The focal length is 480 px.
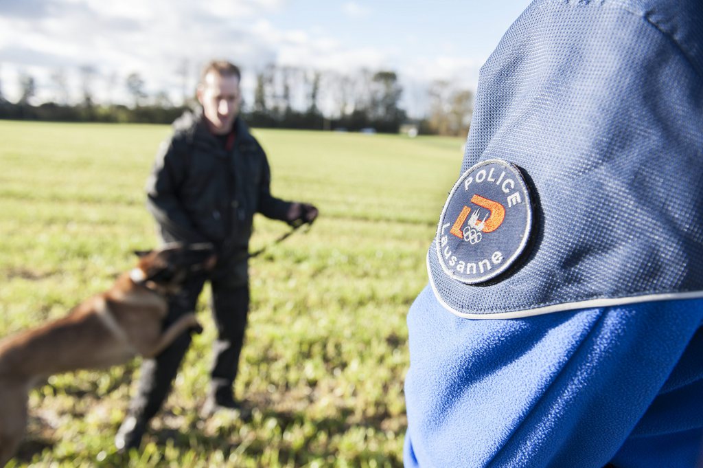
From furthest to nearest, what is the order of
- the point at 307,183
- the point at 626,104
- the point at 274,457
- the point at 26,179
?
the point at 307,183, the point at 26,179, the point at 274,457, the point at 626,104

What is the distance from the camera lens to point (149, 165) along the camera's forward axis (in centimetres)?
1839

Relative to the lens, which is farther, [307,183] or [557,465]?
[307,183]

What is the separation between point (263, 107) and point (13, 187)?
174ft

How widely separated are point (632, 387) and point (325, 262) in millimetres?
6013

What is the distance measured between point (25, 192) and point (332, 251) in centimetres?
782

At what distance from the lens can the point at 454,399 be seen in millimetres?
578

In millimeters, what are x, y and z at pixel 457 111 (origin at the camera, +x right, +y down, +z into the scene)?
(10570, -12177, 48250)

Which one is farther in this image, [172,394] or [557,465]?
[172,394]

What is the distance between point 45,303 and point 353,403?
125 inches

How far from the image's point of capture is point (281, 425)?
126 inches

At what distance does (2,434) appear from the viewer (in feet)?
8.38

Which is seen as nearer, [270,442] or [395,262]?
[270,442]

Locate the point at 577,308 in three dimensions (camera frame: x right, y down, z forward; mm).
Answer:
(226, 74, 483)

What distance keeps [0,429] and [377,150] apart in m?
39.3

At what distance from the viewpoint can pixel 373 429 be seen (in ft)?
10.5

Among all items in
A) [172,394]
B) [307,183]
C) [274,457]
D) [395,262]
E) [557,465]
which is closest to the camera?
[557,465]

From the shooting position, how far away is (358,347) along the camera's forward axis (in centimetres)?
412

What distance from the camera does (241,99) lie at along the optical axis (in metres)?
3.53

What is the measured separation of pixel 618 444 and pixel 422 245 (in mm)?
7939

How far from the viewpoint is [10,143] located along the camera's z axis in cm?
2395

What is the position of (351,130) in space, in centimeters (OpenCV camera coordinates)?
(-5, -1430, 6681)

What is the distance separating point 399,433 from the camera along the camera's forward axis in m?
3.20
